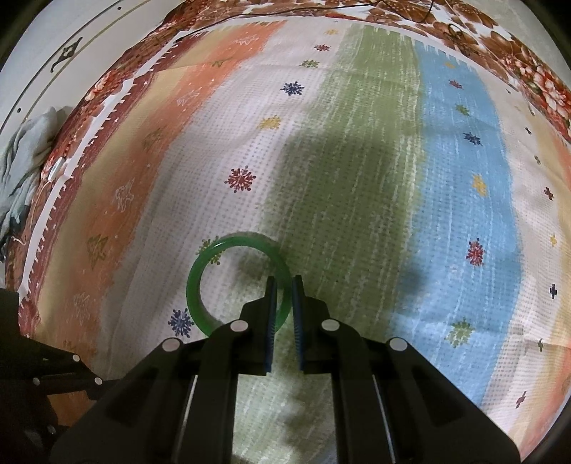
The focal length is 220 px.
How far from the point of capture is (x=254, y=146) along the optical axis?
0.564 feet

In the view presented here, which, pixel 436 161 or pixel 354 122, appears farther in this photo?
pixel 354 122

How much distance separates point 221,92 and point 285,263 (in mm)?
202

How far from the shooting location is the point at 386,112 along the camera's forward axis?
167 mm

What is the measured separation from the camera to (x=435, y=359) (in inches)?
4.02

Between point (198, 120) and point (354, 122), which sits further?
point (198, 120)

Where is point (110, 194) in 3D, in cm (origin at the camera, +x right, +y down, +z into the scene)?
(-19.9, -4.1, 18.8)

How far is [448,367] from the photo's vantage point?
0.098 meters

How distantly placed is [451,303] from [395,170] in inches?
4.20

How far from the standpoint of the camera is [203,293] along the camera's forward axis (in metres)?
0.141

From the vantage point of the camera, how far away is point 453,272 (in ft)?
0.387

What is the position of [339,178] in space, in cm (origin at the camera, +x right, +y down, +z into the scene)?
(3.9, -3.8, 15.3)

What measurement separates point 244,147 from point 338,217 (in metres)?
0.097

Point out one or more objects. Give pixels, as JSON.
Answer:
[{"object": "floral cover", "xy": [518, 57]}, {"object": "grey crumpled cloth", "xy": [21, 171]}]

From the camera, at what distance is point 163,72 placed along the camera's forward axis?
26.4cm

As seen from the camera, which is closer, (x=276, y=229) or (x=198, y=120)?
(x=276, y=229)

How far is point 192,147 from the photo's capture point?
7.22 inches

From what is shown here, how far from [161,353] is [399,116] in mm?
233
